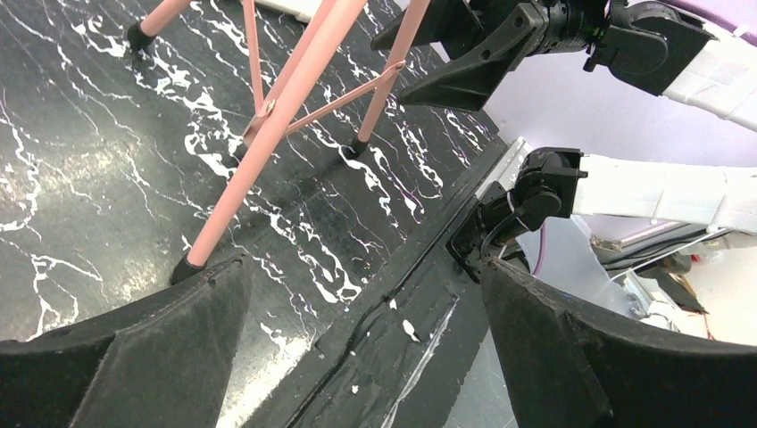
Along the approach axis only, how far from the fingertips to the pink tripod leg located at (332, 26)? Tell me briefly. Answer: Approximately 13.0 cm.
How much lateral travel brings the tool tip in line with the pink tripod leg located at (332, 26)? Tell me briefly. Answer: 1.9 cm to the left, approximately.
